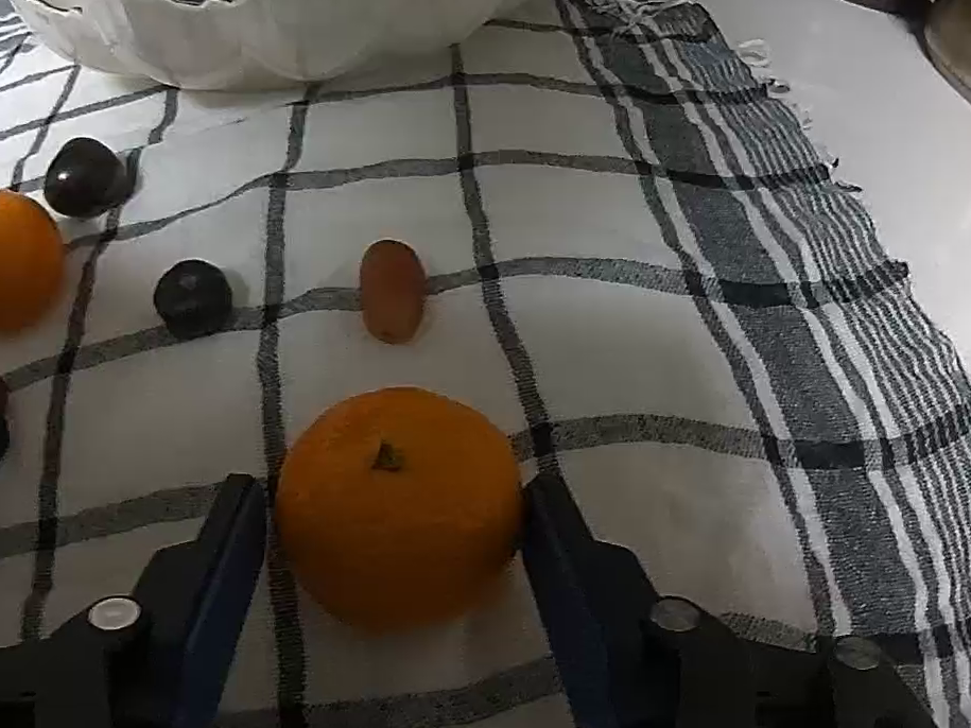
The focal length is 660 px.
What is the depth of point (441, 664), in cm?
11.5
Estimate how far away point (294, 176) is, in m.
0.21
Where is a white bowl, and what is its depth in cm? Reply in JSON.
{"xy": [291, 15], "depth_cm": 18.7}
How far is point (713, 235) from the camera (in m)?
0.18
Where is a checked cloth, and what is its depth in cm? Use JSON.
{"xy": [687, 322], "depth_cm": 16.5}
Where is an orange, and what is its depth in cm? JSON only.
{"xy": [397, 489], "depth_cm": 10.4}
